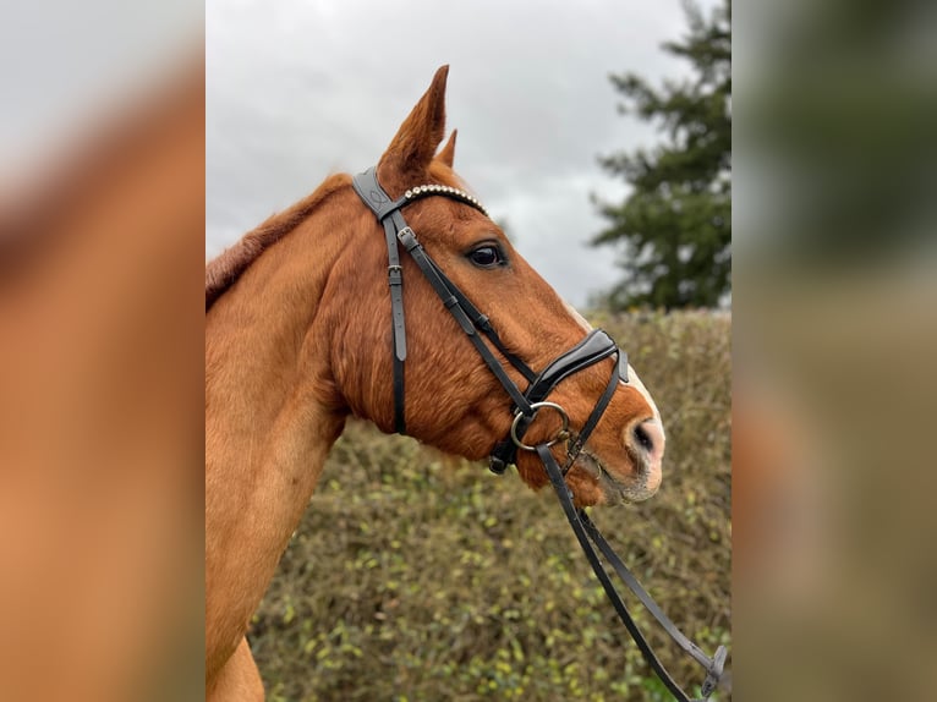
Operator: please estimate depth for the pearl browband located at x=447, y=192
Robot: 46.5 in.
